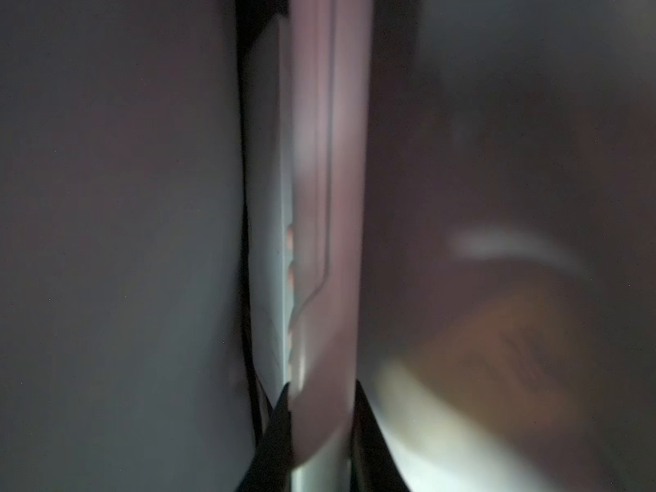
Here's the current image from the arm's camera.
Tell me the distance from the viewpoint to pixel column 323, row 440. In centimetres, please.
6.7 cm
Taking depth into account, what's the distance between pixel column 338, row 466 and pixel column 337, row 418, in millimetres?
9 mm
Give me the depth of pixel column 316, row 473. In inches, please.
2.6 in
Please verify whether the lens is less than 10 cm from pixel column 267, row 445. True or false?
true
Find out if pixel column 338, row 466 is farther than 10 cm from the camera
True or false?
false
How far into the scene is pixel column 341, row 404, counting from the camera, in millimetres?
67 mm
